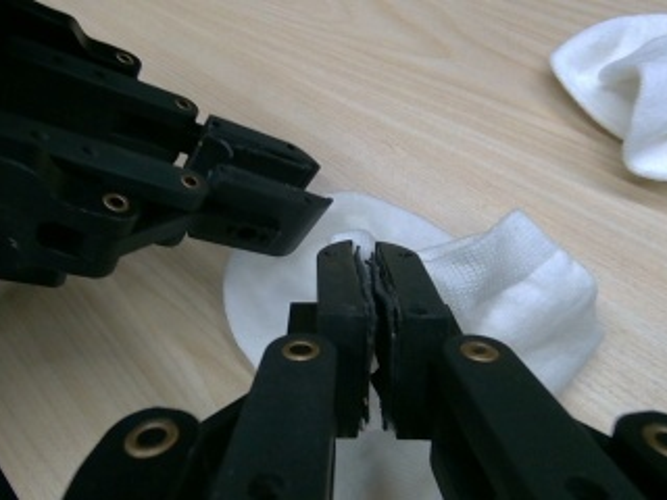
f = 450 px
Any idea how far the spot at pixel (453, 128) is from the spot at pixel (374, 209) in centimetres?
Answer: roughly 5.2cm
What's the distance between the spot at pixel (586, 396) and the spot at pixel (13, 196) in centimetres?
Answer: roughly 15.4cm
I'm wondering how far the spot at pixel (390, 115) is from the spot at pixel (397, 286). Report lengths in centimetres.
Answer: roughly 13.7cm
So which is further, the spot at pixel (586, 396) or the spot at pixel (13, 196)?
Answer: the spot at pixel (586, 396)
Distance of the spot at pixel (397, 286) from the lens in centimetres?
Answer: roughly 7.7cm
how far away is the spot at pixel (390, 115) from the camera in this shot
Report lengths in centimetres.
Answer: roughly 19.7cm
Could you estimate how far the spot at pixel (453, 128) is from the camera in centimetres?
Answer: roughly 18.9cm
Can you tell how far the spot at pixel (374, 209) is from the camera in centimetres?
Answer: roughly 17.2cm
